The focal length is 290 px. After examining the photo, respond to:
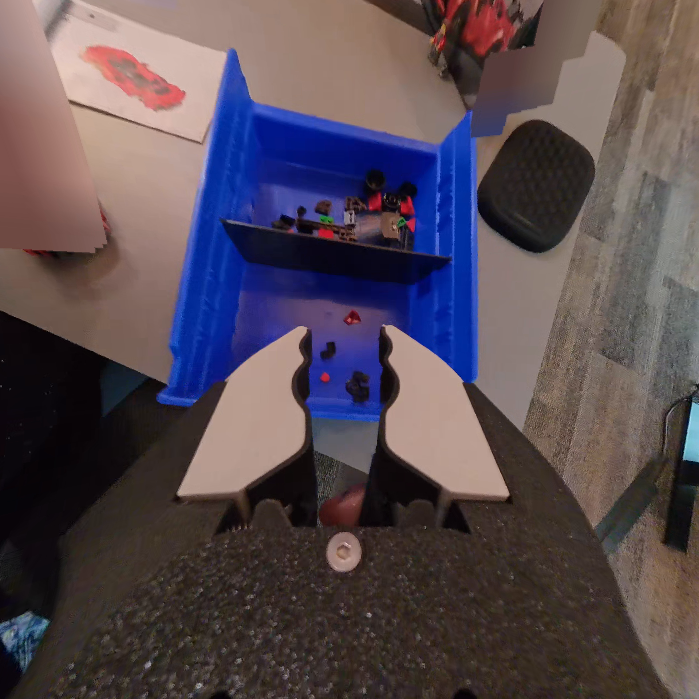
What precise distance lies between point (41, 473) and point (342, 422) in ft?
1.115

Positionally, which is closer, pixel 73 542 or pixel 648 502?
pixel 73 542

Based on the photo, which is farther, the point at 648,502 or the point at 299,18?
the point at 648,502

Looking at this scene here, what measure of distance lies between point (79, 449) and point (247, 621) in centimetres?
47.0

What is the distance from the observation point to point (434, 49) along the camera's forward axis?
38.5cm

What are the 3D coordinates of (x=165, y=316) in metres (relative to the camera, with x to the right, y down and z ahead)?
(-0.179, -0.032, 0.286)

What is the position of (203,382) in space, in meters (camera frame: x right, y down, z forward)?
(-0.114, 0.026, 0.229)

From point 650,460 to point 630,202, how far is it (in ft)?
3.683

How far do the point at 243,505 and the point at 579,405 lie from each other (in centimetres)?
139.1

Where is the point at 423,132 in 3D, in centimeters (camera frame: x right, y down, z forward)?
(9.6, -28.0, 37.8)

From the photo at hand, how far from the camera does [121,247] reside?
291 millimetres

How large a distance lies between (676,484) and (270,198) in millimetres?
1668

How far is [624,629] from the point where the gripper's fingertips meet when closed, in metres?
0.120

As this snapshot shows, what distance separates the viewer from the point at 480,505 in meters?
0.062

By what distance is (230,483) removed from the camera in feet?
0.210

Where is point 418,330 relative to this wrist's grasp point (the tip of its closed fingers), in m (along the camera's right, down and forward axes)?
(0.073, -0.011, 0.160)

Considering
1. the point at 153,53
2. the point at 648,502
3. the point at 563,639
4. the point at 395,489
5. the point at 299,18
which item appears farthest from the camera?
the point at 648,502

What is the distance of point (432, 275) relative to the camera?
29.0 centimetres

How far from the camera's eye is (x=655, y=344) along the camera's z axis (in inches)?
47.99

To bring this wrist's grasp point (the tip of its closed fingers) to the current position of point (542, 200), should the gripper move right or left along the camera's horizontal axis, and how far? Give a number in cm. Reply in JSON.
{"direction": "right", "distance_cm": 24.2}

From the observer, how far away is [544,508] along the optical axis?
60 mm

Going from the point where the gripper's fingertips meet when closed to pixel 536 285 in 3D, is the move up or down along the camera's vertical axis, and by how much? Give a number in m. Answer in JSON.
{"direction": "up", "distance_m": 0.070}

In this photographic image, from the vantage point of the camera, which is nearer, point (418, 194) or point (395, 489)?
point (395, 489)

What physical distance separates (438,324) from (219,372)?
0.663ft

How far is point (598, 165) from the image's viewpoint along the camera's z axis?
4.409 feet

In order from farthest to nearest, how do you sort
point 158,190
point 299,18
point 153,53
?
point 299,18
point 153,53
point 158,190

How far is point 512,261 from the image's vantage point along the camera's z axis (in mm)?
364
